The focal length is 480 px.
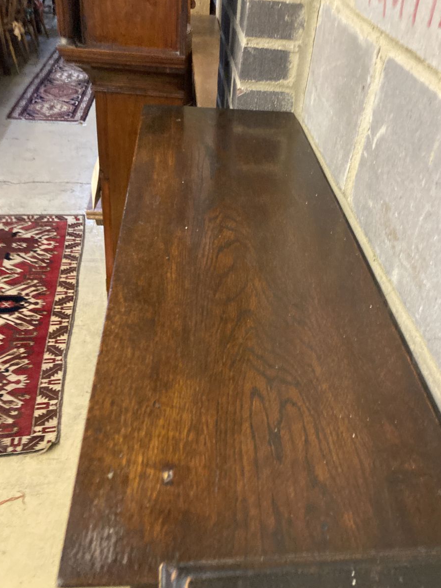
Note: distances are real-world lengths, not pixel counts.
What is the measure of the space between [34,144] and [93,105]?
100cm

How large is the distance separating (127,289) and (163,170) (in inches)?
12.3

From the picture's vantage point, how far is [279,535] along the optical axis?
341 mm

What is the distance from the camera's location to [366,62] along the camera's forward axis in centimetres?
68

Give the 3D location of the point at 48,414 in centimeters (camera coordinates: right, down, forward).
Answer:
(-56, 39, 158)

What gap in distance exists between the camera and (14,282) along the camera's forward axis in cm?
212

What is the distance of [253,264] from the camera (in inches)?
23.8

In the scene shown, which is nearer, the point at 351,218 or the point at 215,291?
the point at 215,291

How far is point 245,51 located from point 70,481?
1204 millimetres

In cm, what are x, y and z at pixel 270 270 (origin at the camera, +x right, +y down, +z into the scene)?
(6, -3, 60)

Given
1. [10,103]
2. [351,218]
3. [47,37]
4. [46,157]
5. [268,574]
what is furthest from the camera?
[47,37]

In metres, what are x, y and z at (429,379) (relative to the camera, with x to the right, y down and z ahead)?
(0.21, 0.08, 0.47)

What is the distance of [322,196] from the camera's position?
751mm

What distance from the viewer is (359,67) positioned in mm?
702

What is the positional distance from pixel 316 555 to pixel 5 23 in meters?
5.22

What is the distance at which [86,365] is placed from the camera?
176 cm

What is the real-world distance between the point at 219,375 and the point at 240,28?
856 mm

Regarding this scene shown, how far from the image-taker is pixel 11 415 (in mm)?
1553

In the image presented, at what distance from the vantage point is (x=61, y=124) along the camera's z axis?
3.58 m

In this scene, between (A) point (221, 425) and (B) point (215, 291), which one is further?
(B) point (215, 291)

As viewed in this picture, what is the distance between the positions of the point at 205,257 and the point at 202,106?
1.02 m

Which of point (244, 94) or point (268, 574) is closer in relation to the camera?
point (268, 574)

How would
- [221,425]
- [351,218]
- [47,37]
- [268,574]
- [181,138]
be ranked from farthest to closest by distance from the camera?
[47,37]
[181,138]
[351,218]
[221,425]
[268,574]
